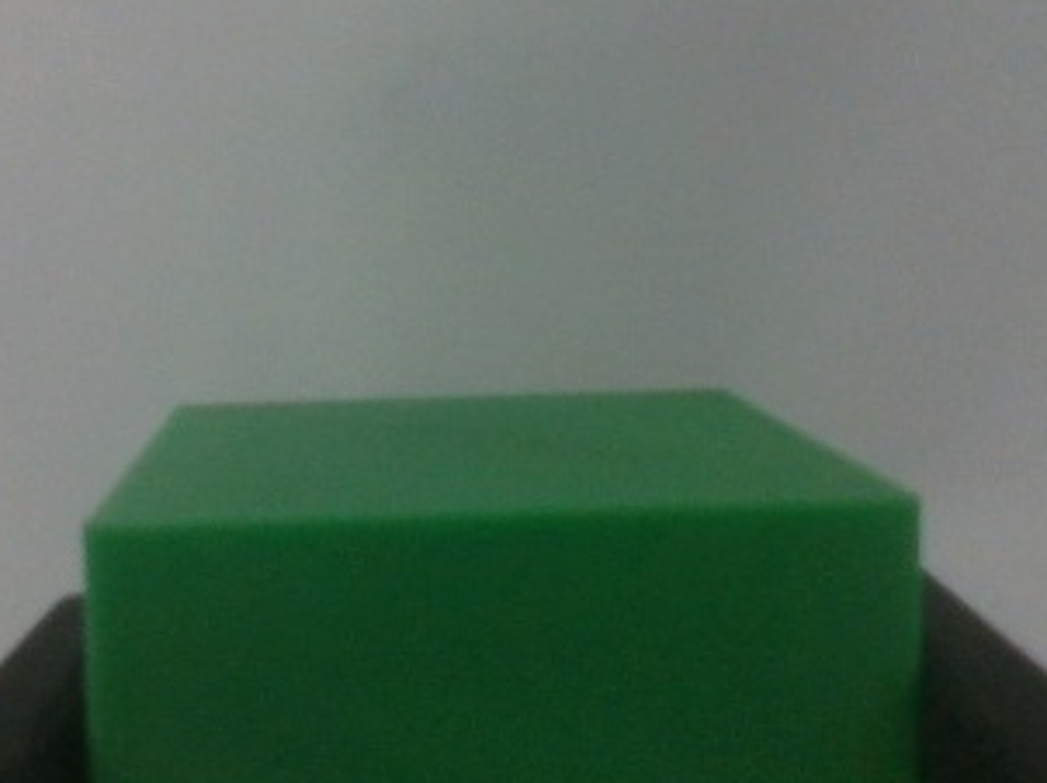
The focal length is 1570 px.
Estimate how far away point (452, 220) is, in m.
0.171
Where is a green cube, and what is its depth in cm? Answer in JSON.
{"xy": [507, 632], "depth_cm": 9.2}
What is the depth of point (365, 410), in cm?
16.1
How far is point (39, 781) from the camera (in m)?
0.093
